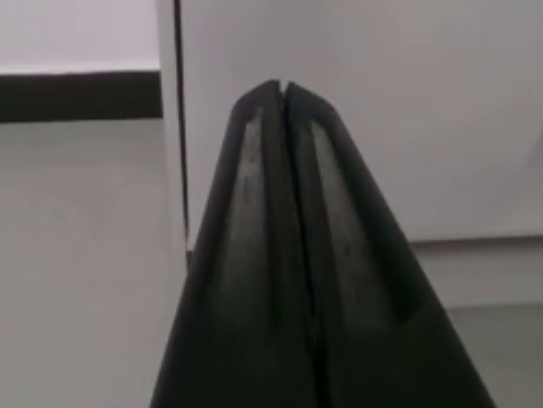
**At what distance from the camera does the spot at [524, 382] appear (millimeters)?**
638

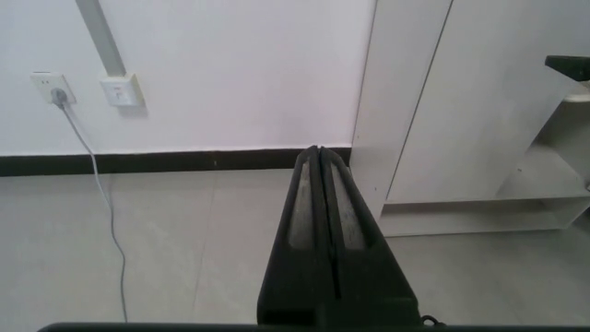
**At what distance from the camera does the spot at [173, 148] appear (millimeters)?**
771

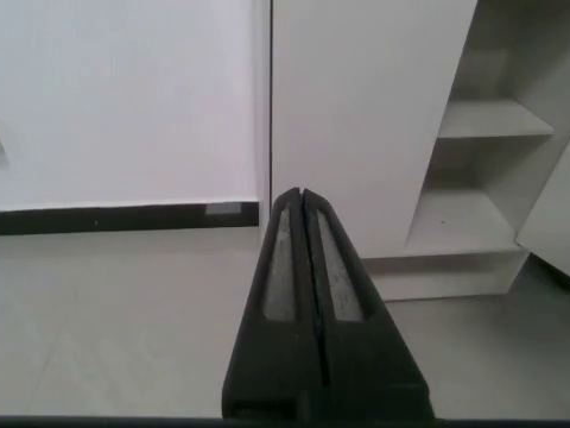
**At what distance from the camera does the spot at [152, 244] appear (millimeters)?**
837

